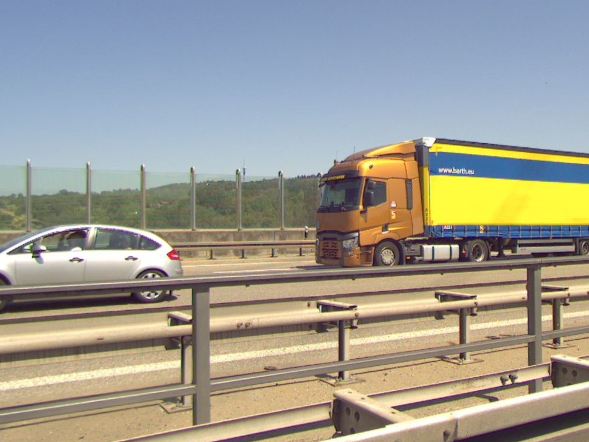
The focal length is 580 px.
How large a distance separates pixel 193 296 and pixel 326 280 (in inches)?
152

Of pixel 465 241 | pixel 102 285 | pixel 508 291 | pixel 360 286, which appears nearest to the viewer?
pixel 508 291

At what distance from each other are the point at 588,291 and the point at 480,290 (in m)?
1.83

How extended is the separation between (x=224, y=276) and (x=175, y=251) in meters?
1.07

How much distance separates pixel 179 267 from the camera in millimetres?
11220

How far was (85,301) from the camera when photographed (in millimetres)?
10720

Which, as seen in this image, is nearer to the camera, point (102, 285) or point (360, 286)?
point (102, 285)

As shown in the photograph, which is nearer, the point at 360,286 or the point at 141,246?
the point at 141,246

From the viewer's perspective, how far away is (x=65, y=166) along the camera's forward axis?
22216 millimetres

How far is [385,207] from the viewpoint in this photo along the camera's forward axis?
18.6 metres

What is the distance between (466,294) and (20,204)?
19.5 m

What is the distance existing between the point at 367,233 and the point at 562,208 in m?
8.16

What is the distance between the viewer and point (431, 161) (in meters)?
19.0

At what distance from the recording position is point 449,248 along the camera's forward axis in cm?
1931

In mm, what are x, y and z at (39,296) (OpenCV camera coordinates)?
(-4840, 1383, 11574)

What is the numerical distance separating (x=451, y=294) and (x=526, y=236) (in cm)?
1736

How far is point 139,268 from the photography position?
1094cm

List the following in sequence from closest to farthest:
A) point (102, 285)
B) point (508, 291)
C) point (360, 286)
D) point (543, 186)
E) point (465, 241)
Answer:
point (508, 291), point (102, 285), point (360, 286), point (465, 241), point (543, 186)

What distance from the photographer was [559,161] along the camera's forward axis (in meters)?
21.8

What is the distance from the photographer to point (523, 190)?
20.8 m

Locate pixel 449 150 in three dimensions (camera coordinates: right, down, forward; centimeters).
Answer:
(521, -227, 1923)

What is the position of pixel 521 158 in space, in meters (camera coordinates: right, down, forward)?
(8.26, -2.19, 20.69)

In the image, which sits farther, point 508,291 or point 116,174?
point 116,174
